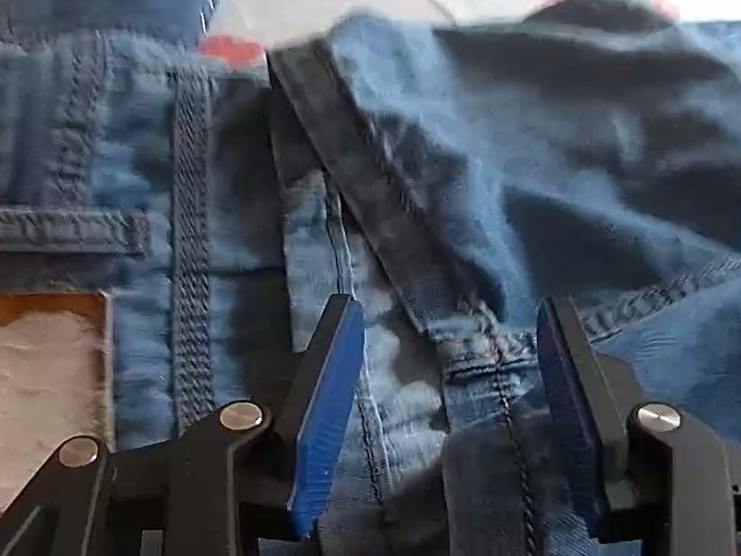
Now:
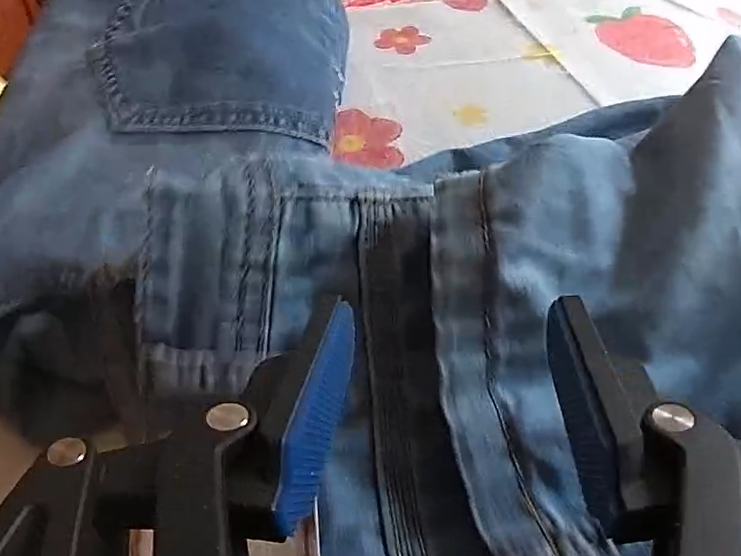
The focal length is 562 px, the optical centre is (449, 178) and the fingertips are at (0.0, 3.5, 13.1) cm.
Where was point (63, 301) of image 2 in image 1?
out of view
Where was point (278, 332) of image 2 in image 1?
[95, 190]
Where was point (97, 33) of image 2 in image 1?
out of view
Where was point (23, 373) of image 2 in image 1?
out of view
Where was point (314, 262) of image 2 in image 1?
[133, 127]
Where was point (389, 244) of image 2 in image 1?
[205, 117]
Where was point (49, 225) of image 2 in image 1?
out of view
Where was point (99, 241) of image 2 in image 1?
out of view
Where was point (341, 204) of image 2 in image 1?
[160, 77]
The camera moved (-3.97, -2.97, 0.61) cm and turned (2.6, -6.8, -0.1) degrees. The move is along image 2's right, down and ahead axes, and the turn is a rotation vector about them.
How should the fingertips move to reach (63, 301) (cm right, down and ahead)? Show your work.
Same point in image 1: out of view, so can't triangulate
Depth by eye ≈ 16.1 cm
Right of the camera ≈ -13.7 cm
Down from the camera ≈ 4.4 cm
From the fingertips = (right, down, depth) - fingertips = (-13.7, 4.4, 16.1) - (0.0, 3.5, 13.1) = (-13.7, 0.9, 3.0) cm
Between the fingers? no
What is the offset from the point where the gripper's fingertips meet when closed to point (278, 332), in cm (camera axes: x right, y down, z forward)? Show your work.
Same point in image 1: (95, 190)
Lens distortion: noticeable, but triangulation still works here
Corrected for the turn = (95, 190) rotated by (-2.6, 6.8, 0.1) degrees = (181, 213)
Parallax in y = 213 - 332 = -119 px
Pixels from centre = 213 - 178 = 35 px
Depth = (focal length × move down - pixels from centre × move ahead) / parallax = (562 × (-2.97) - 35 × 0.61) / (-119) = (-1669.14 - 21.35) / (-119) = -1690.49 / (-119) = 14.2 cm
Right of the camera ≈ -4.6 cm
Down from the camera ≈ 4.1 cm
From the fingertips = (right, down, depth) - fingertips = (-4.6, 4.1, 14.2) - (0.0, 3.5, 13.1) = (-4.6, 0.6, 1.1) cm
Between the fingers? maybe
